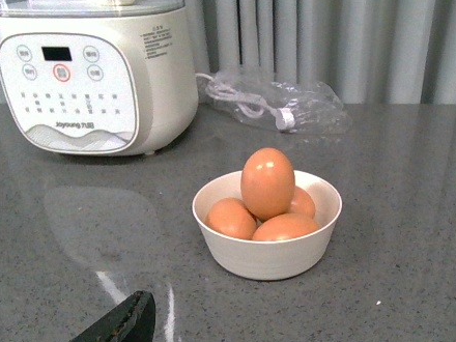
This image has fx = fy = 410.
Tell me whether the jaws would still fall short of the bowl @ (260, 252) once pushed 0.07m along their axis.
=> yes
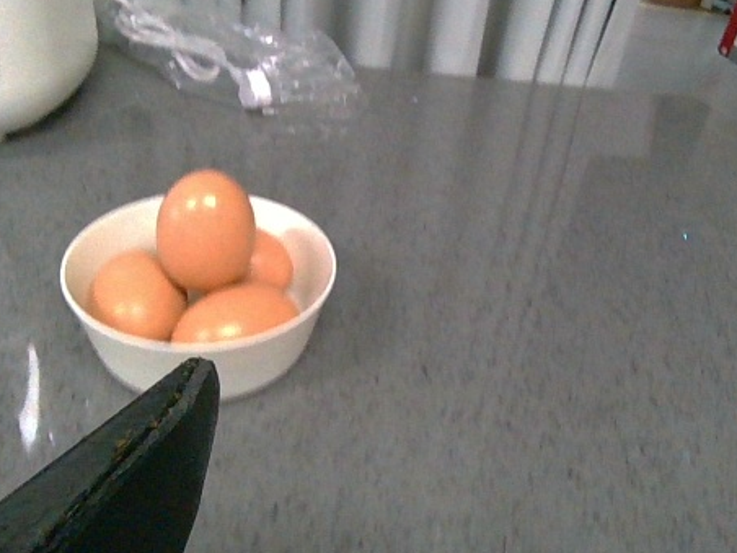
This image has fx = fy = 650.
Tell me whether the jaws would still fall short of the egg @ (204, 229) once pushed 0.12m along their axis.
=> yes
